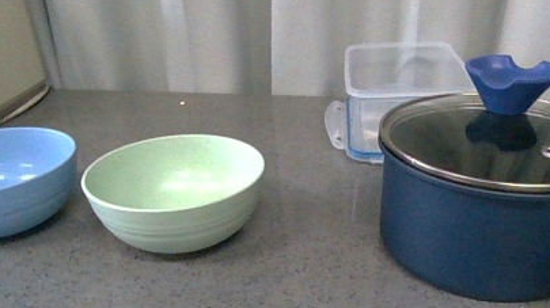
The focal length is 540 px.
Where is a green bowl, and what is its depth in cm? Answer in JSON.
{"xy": [178, 191], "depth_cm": 47.2}
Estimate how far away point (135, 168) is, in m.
0.454
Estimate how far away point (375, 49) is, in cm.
71.3
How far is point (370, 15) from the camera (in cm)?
70.8
